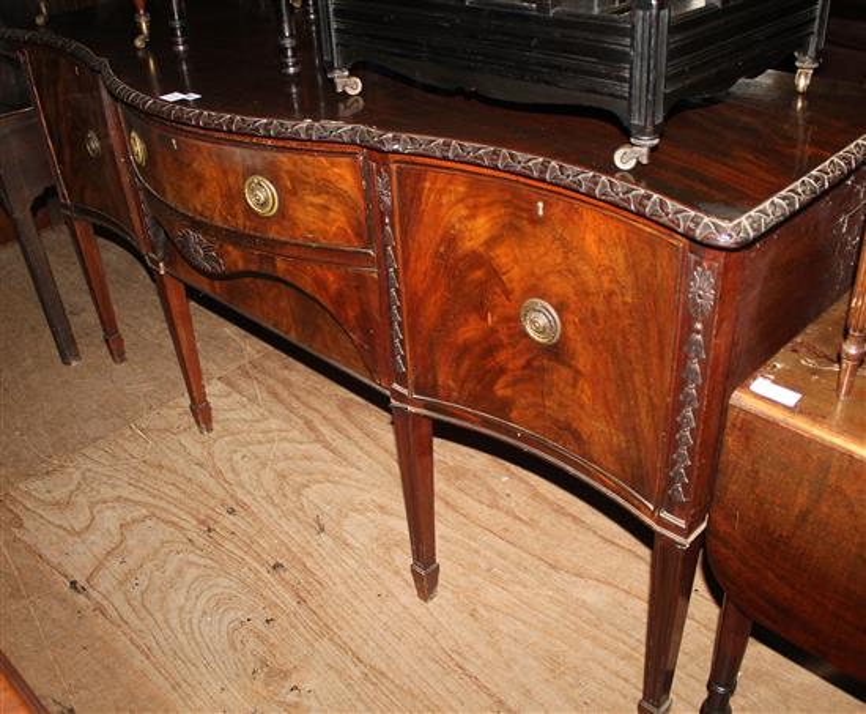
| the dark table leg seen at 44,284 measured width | 0.06 meters |
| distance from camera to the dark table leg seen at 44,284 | 4.08 meters |
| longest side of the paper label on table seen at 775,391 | 0.08 meters |
